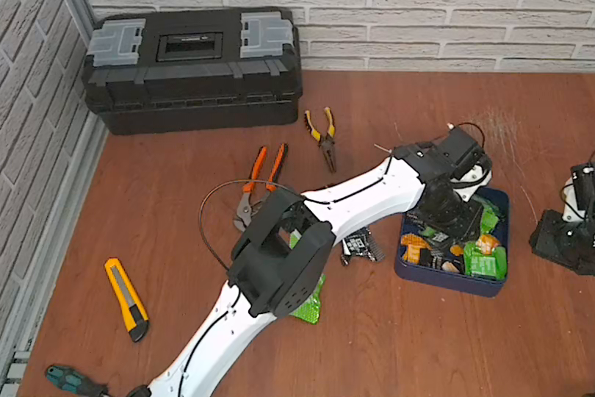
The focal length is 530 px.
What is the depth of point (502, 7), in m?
1.135
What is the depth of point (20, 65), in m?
0.923
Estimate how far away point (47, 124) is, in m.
1.013
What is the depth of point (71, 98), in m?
1.108
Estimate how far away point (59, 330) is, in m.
0.867
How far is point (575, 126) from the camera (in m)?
1.141
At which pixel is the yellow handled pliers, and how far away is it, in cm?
(317, 134), 110.8 cm
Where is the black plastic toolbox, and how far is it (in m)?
(221, 67), 1.002 m
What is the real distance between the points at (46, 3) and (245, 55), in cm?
39.1
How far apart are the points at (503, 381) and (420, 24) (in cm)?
71.5
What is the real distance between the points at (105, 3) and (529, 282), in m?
0.996
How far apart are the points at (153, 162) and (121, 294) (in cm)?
27.6
